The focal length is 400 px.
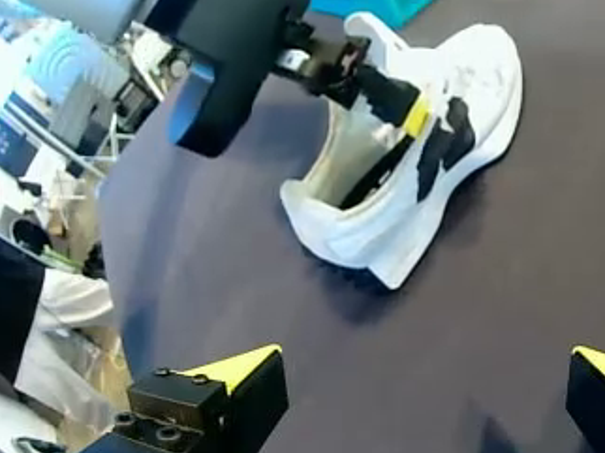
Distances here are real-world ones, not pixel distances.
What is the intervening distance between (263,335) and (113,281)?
43.4cm

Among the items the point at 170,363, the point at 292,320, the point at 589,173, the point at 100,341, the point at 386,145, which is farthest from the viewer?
the point at 100,341

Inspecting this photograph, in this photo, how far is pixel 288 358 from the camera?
14.74 inches

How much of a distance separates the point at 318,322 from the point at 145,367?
314 mm

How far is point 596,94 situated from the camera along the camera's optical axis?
11.09 inches

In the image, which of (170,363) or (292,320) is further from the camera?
(170,363)

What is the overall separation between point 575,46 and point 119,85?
3.43 m

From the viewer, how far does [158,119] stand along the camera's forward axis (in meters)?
0.91

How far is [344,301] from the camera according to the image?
0.36m

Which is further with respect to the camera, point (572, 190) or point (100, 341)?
point (100, 341)

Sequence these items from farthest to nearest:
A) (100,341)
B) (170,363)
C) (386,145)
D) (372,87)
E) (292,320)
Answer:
(100,341)
(170,363)
(292,320)
(386,145)
(372,87)

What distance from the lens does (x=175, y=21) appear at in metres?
0.18

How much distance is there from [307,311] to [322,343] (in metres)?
0.04

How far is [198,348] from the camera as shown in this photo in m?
0.46

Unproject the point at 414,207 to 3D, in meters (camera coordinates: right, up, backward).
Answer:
(0.088, 0.015, -0.303)

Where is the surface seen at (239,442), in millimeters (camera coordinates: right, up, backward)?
(-20, -54, -90)

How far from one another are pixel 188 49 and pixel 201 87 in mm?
28

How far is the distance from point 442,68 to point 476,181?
0.352ft

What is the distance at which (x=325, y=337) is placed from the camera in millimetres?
357

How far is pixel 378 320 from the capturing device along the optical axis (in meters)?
0.33

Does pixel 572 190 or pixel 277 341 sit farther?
pixel 277 341

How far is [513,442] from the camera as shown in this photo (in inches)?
8.68

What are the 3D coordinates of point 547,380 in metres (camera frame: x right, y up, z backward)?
(0.164, -0.114, -0.224)
